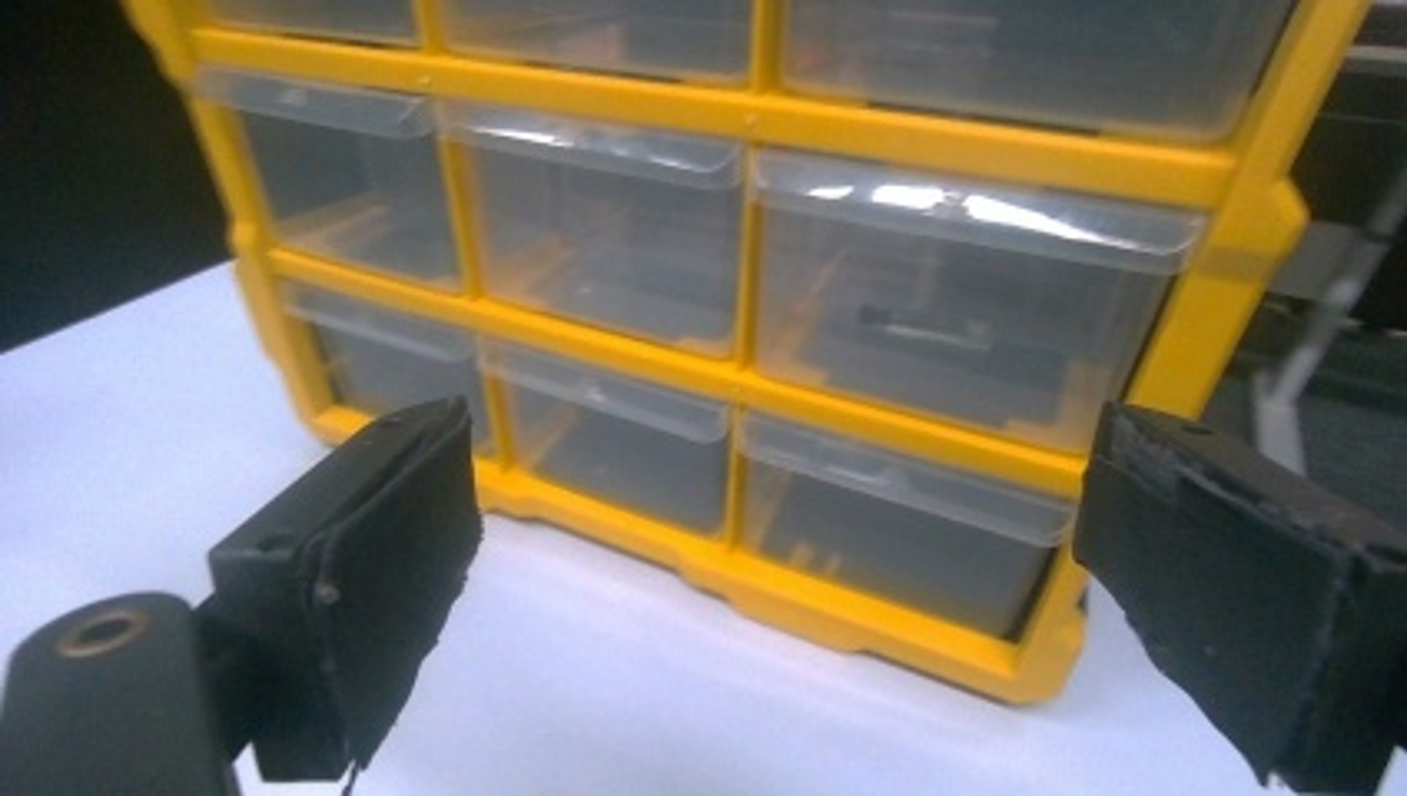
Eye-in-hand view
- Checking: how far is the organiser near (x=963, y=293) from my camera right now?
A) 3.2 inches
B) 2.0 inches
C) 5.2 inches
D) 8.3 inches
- D) 8.3 inches
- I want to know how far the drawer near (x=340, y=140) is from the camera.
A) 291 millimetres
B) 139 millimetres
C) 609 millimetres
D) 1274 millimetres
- A) 291 millimetres
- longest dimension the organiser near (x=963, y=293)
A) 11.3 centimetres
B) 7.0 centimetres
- A) 11.3 centimetres
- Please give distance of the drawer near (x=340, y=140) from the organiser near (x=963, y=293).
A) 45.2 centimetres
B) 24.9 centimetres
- B) 24.9 centimetres
